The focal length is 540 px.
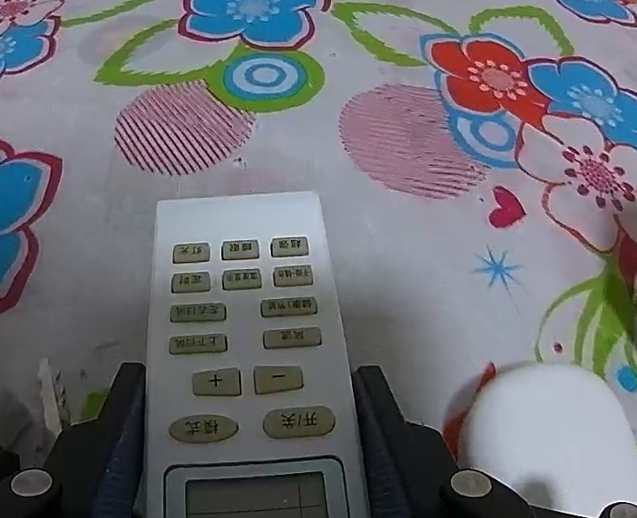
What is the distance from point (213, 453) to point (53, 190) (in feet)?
0.395

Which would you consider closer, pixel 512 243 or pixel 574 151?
pixel 512 243

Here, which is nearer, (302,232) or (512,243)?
(302,232)

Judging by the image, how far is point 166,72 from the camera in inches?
8.52

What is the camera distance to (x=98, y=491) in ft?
0.244

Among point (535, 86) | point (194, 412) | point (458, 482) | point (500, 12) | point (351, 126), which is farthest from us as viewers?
point (500, 12)

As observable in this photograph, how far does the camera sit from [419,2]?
266 millimetres

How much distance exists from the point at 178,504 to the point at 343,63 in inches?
7.47

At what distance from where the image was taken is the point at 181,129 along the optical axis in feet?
0.639

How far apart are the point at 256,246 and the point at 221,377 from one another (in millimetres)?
35

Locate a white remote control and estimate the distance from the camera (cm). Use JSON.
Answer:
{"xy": [256, 433], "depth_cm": 10.3}

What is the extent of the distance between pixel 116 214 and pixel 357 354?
90 mm

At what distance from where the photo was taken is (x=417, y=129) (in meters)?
0.200

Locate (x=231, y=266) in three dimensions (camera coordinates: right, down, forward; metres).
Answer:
(-0.020, 0.002, 0.127)

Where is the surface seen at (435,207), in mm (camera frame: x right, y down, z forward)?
(39, -17, 177)

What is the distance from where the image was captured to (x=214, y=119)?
198 millimetres

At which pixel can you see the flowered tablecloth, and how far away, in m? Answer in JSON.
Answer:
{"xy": [256, 98], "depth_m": 0.207}

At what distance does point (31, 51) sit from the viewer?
0.751ft

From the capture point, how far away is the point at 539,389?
0.395ft
